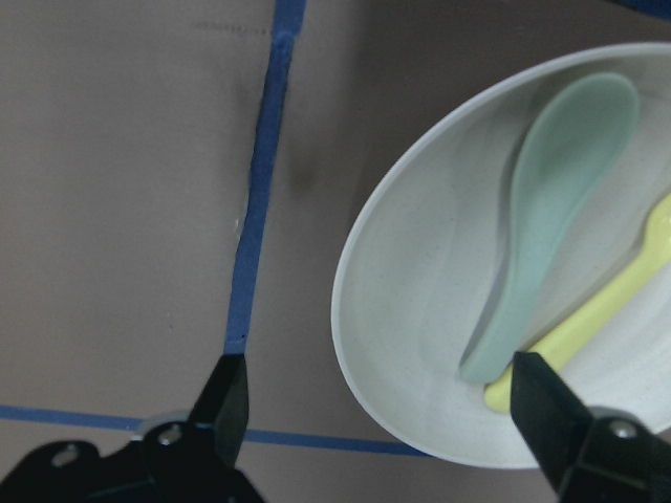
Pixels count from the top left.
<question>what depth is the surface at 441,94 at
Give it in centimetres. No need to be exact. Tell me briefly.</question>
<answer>The depth of the surface at 441,94 is 18 centimetres.</answer>
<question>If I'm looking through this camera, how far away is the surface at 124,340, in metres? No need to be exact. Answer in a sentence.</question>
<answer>The camera is separated from the surface at 124,340 by 0.22 metres.</answer>
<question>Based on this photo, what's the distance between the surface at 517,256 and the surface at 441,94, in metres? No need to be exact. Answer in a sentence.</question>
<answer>A straight line from the surface at 517,256 to the surface at 441,94 would be 0.07 metres long.</answer>
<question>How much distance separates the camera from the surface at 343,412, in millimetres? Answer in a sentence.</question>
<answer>The surface at 343,412 lies at roughly 259 millimetres from the camera.</answer>
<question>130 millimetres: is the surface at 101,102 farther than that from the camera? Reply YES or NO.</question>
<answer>YES.</answer>
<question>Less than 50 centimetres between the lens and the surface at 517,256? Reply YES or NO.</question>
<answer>YES.</answer>
